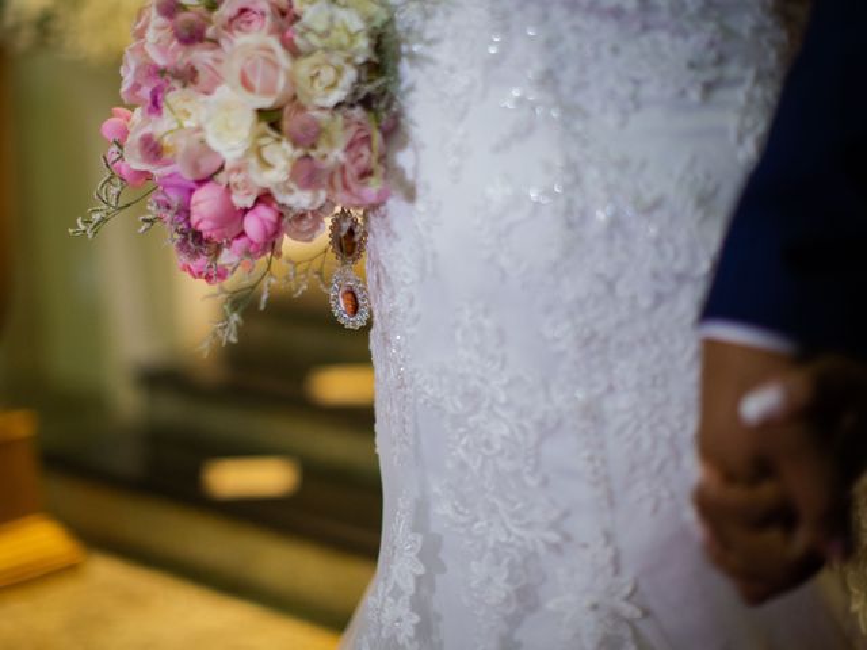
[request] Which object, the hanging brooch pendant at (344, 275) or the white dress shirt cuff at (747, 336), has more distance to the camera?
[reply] The hanging brooch pendant, it's more distant.
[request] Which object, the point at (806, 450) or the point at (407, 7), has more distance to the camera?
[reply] The point at (407, 7), it's more distant.
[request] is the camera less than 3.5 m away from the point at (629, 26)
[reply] yes
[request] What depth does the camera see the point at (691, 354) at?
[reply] 1.41 m or so.
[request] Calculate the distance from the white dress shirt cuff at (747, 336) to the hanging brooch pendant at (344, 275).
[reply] About 0.50 m, straight-line.
